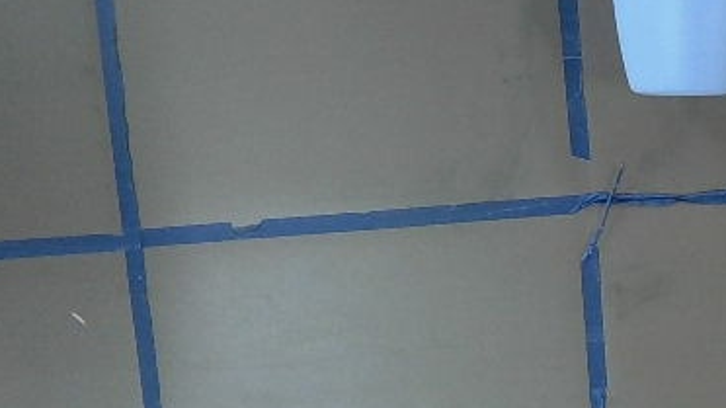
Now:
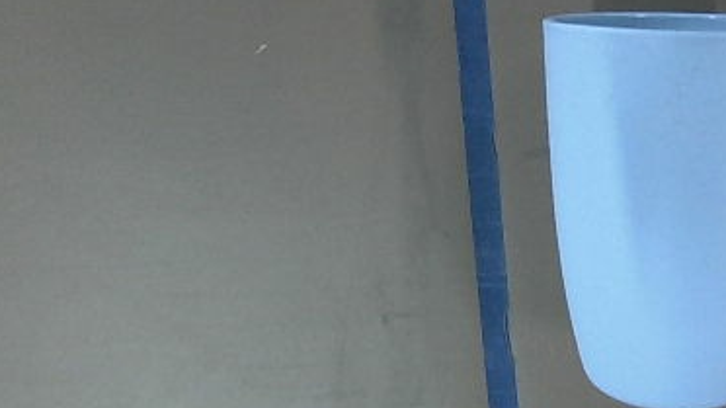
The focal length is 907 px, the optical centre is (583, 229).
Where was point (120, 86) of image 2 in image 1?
out of view
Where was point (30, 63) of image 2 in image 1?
out of view
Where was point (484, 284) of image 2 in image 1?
[567, 57]
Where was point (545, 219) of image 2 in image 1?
[605, 14]
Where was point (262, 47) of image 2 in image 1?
out of view
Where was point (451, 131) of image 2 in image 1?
out of view
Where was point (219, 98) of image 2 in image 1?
out of view
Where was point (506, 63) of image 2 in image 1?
out of view
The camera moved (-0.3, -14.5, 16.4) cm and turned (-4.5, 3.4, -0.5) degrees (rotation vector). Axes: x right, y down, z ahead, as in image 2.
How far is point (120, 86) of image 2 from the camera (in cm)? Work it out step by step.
In image 1: out of view, so can't triangulate
Depth by eye ≈ 28.4 cm
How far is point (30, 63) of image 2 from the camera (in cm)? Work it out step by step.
In image 1: out of view, so can't triangulate
Depth by eye ≈ 28.1 cm
